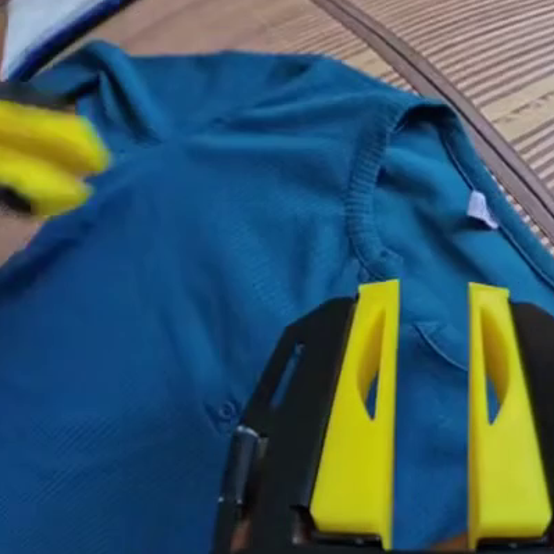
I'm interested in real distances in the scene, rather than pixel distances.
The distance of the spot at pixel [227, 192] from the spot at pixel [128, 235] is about 9.8 cm.
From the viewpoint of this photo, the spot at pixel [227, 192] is 32.4 cm away.
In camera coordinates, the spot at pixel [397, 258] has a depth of 26.4 cm.
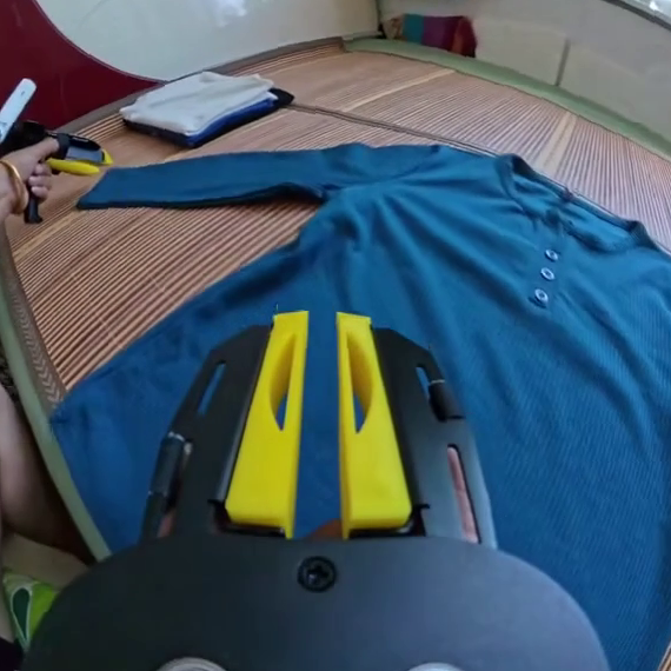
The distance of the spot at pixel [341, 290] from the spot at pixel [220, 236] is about 17.4 cm.
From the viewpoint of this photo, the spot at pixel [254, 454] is 7.1 cm away.
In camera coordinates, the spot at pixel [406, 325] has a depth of 30.1 cm.
